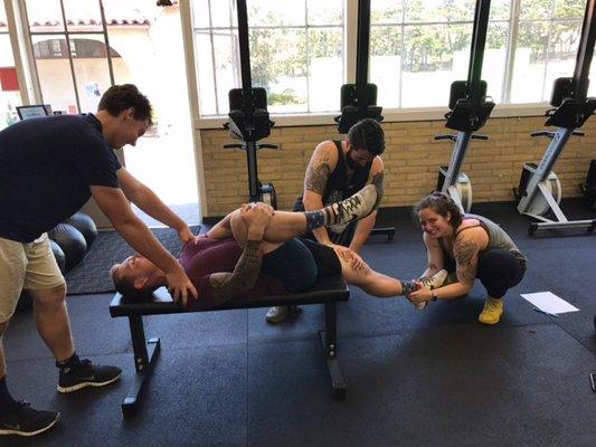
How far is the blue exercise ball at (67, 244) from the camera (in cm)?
331.1
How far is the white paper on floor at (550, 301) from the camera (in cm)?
272.1
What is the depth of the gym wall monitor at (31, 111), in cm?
348.8
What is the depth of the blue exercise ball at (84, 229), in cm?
366.6
